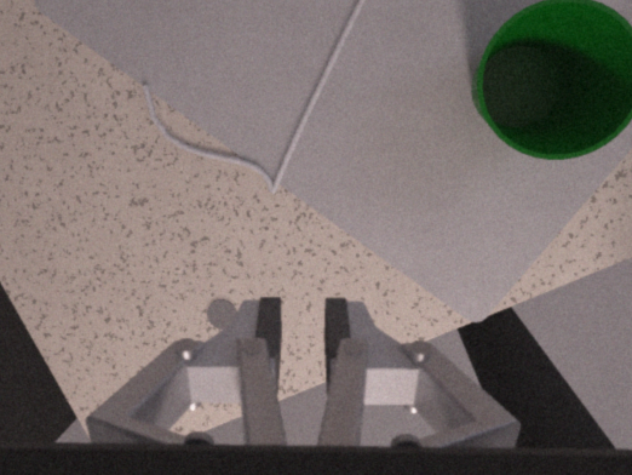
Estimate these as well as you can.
How far to the left or right of where the gripper is pointing is the cup at (561, 78)?
Roughly 17.8 centimetres right.

How far to the left or right of where the gripper is pointing is the coin at (220, 313)?
Roughly 6.8 centimetres left.

How far to the left or right of where the gripper is pointing is the point at (151, 258)?
Roughly 12.7 centimetres left.

How far to the left or right of where the gripper is pointing is the point at (42, 139)?
Roughly 21.6 centimetres left.

If I want the jaws centered on the cup at (561, 78) vertically in the wrist view, how far up or down do I go?
Just 0.8 centimetres up.

How far is the coin at (220, 313) from me, looking through this camera?
Its depth is about 40.6 centimetres.

my fingertips and the point at (304, 221), less than 60 centimetres apart? True or false?
True

